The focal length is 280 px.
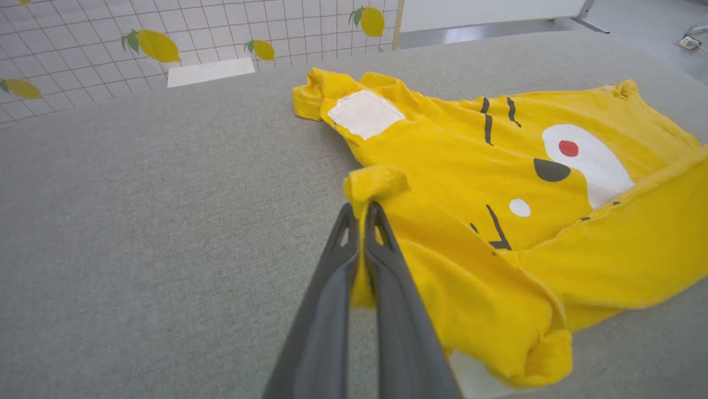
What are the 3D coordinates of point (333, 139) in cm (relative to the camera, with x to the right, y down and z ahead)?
(-2.0, -5.7, 26.1)

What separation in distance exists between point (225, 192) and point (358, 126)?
0.12 metres

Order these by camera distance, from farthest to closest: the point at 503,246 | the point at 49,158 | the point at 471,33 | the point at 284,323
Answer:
the point at 471,33
the point at 49,158
the point at 503,246
the point at 284,323

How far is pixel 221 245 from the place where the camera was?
199mm

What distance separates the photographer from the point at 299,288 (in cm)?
18.5

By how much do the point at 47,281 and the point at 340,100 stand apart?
0.26m

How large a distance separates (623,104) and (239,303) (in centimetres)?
47.5

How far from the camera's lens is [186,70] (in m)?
0.72

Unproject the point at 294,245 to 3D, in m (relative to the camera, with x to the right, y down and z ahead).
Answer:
(-0.043, 0.033, 0.201)

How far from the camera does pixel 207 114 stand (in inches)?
11.13

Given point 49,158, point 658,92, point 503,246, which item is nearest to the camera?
point 503,246

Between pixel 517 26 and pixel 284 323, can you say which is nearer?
pixel 284 323

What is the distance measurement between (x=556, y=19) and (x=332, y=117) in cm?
173.7

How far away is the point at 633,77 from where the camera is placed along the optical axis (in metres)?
0.39

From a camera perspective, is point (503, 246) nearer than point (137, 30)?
Yes

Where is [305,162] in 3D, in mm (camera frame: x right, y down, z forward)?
(-43, -33, 244)

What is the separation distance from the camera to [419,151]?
235 millimetres

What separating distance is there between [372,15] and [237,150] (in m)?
0.76

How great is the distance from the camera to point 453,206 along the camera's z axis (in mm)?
216

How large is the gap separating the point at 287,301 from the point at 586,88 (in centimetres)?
44.2

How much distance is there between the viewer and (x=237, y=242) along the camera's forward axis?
200 millimetres

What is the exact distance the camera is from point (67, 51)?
594 mm

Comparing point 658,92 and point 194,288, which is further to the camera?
point 658,92
